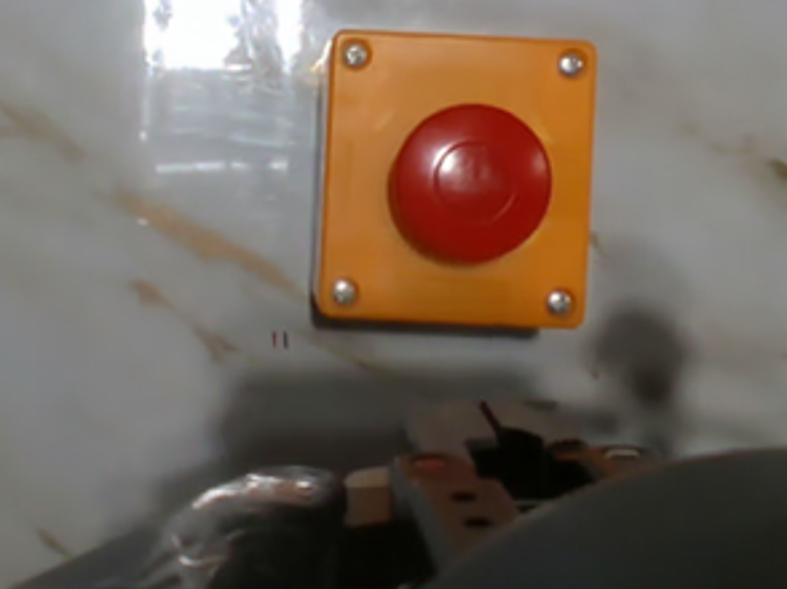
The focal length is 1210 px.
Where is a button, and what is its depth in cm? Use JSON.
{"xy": [467, 180], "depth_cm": 31.0}
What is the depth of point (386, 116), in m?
0.328
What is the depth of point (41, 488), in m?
0.390
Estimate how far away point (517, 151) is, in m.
0.309
